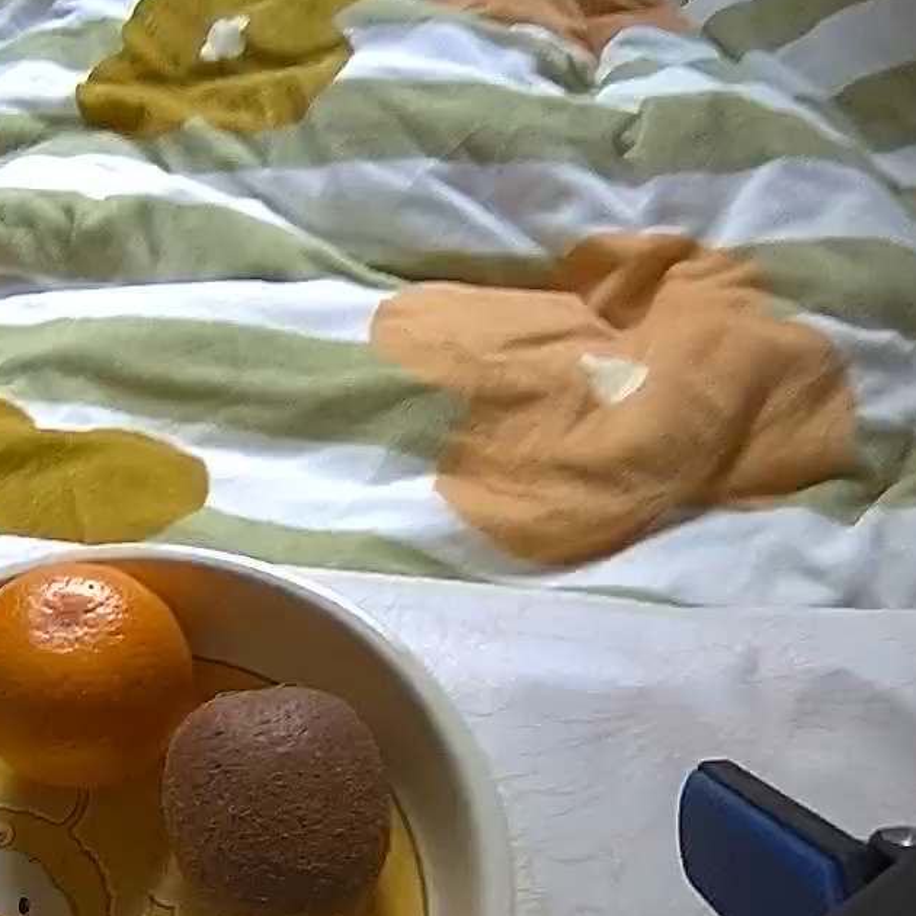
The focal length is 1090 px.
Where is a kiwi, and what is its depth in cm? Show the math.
Pixel: (272, 777)
Edges: (168, 834), (390, 803)
Span in the image = √((390 - 168)² + (834 - 803)²) = 224 px
Actual span ≈ 5.1 cm
Distance from the camera = focal length × actual span / span in the image = 1090 × 5.1 / 224 = 24.8 cm
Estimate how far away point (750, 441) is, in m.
0.568
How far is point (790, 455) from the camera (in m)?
0.557
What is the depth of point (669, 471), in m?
0.563
